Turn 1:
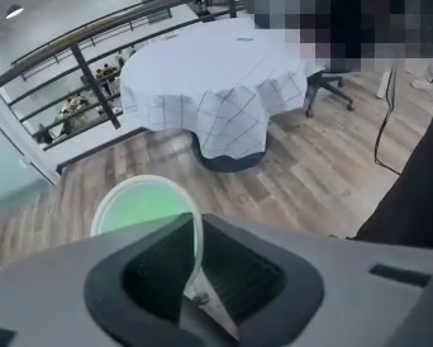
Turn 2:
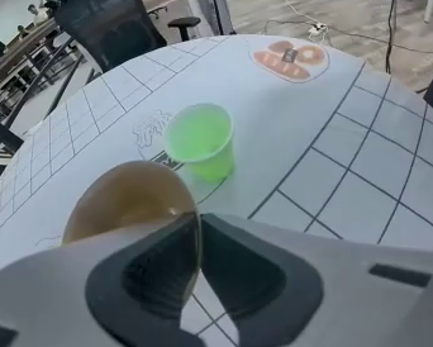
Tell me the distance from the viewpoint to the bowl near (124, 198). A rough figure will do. It's about 0.14 m away.
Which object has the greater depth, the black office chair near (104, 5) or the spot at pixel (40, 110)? The spot at pixel (40, 110), I'd say.
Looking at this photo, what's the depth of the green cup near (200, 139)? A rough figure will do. About 0.21 m from the camera.
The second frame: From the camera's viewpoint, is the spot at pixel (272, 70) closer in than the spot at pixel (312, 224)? nope
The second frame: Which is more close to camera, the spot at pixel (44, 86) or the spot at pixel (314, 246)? Should be the spot at pixel (314, 246).
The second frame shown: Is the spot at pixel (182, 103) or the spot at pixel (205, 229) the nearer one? That's the spot at pixel (205, 229).
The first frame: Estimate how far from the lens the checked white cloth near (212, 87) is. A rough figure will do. I'd say 0.54 m.
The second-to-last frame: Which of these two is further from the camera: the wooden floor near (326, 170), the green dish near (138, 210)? The farther one is the wooden floor.
